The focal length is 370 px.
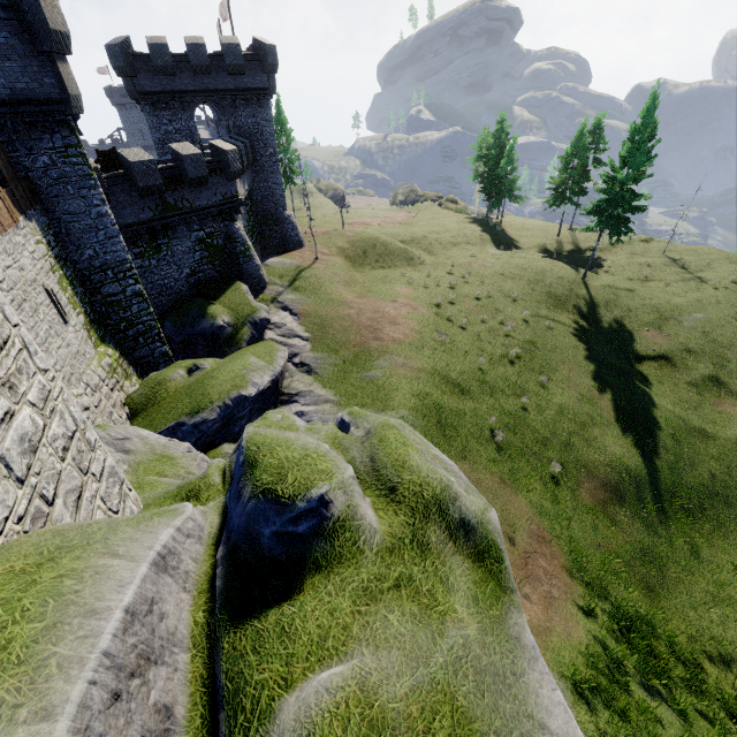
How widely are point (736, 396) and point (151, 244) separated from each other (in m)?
40.6

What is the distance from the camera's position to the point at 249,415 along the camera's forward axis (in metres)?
18.0

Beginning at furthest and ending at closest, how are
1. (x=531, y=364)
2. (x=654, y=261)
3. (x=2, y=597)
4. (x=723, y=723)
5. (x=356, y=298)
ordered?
(x=654, y=261) → (x=356, y=298) → (x=531, y=364) → (x=723, y=723) → (x=2, y=597)

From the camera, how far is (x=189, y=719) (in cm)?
277

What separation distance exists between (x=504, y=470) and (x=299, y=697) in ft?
58.7

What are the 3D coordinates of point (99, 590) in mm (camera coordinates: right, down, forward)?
(-2001, 1650, 2742)

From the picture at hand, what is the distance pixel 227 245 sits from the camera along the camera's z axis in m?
27.3

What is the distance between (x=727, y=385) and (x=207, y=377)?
113ft

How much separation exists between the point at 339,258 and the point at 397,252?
6506mm

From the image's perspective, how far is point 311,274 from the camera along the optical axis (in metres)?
31.4

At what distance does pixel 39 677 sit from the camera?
202cm

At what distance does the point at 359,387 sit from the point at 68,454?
52.8 ft

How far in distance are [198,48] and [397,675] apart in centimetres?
3758

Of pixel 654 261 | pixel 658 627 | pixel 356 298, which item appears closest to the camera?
pixel 658 627

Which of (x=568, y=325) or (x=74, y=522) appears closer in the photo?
(x=74, y=522)

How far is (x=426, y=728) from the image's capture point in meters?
2.21

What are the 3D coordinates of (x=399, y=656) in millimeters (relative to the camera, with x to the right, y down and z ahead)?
(218, 2059, 2631)

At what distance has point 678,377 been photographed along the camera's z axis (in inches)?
1085

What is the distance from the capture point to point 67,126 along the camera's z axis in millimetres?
14680

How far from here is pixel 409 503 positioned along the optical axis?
4.21 meters

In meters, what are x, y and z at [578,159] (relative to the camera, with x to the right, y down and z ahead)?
(25.31, -25.17, 44.38)

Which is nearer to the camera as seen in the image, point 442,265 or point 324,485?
point 324,485

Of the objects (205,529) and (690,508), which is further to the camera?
(690,508)
